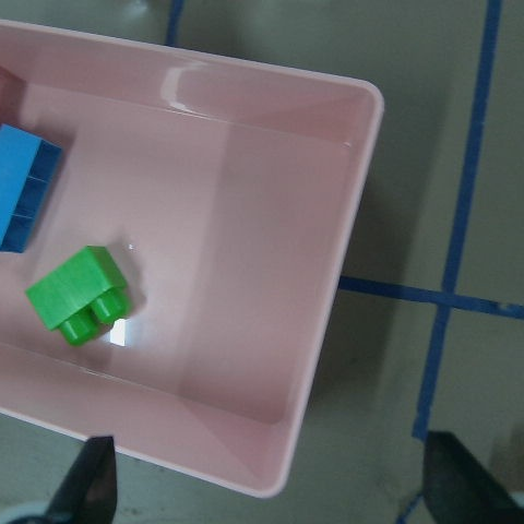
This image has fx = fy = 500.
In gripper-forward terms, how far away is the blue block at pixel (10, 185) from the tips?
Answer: approx. 23.0 centimeters
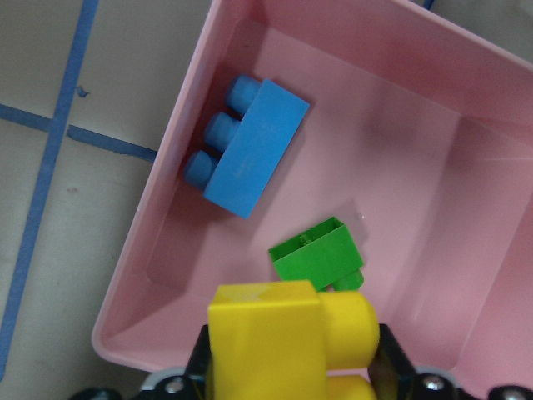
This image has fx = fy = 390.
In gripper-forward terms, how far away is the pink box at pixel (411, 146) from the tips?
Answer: approx. 17.8 centimeters
